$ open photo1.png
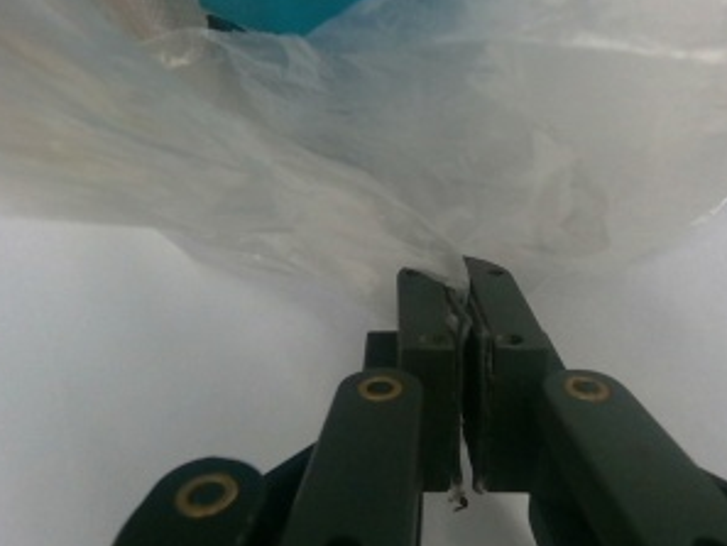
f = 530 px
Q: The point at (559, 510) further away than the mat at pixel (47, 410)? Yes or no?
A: no
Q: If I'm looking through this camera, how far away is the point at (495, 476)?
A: 80 millimeters
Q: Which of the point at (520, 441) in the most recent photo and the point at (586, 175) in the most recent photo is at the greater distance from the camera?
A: the point at (586, 175) in the most recent photo
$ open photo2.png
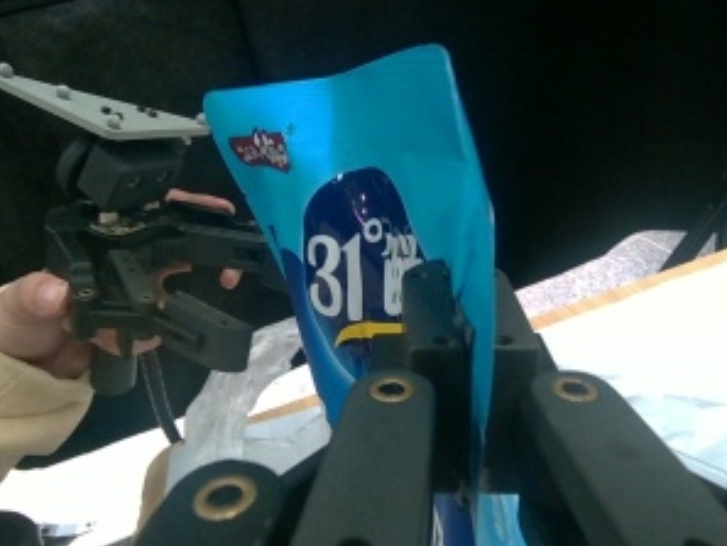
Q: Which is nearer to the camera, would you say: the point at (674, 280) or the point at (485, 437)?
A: the point at (485, 437)
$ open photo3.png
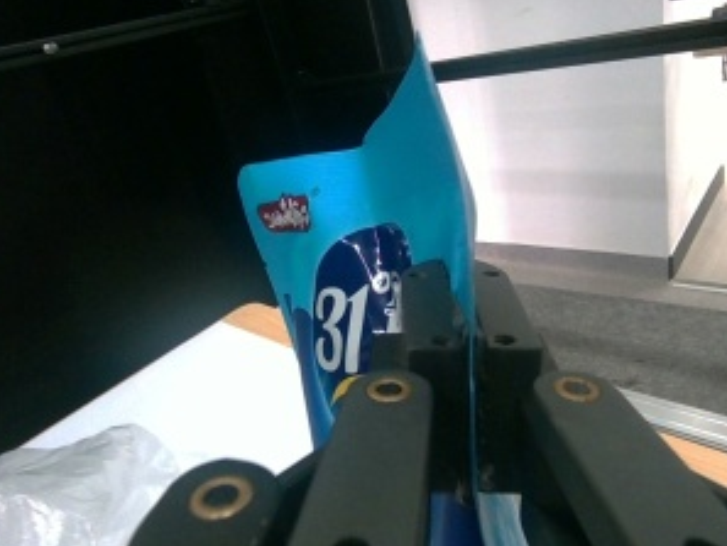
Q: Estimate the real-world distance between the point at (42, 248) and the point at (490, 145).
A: 1288 millimeters
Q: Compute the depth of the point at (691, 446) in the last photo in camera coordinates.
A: 346 millimeters
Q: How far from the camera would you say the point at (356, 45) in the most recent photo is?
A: 1279 millimeters
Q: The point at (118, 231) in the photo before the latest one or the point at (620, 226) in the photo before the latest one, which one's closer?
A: the point at (118, 231) in the photo before the latest one
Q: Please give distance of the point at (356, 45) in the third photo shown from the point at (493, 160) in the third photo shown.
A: 676 millimeters
